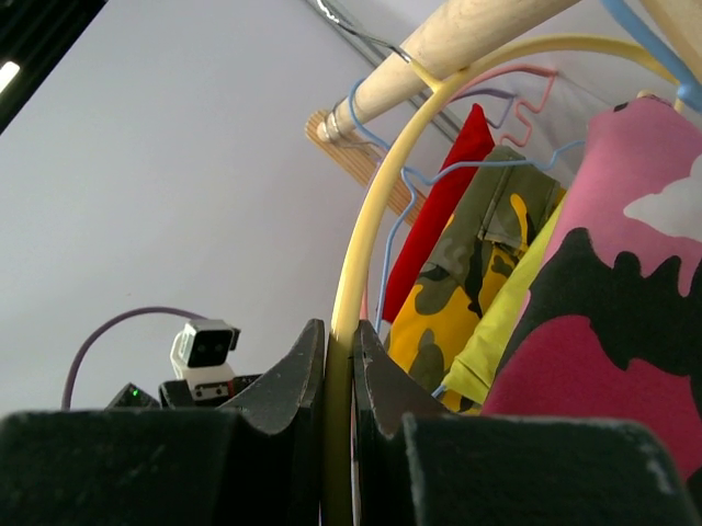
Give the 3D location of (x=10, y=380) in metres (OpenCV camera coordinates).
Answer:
(-0.542, 0.182, 0.676)

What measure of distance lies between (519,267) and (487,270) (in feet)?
0.136

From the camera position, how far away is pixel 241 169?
710 millimetres

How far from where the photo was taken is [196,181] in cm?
69.7

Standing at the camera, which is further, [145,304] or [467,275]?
[145,304]

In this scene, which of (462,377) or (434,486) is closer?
(434,486)

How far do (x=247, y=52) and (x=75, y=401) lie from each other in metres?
0.636

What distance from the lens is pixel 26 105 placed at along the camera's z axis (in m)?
0.629

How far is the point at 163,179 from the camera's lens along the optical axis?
68.5 cm

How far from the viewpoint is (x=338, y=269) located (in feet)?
2.529

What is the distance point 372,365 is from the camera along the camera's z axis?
98mm

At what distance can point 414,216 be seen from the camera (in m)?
0.619

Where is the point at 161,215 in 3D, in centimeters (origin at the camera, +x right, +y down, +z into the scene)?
(-30.6, -8.3, 69.1)

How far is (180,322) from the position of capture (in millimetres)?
715

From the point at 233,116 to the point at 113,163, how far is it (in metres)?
0.200

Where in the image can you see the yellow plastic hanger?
(353, 252)

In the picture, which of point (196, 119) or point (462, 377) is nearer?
point (462, 377)

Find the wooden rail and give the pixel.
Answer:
(472, 44)

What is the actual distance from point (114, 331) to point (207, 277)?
17.0 cm
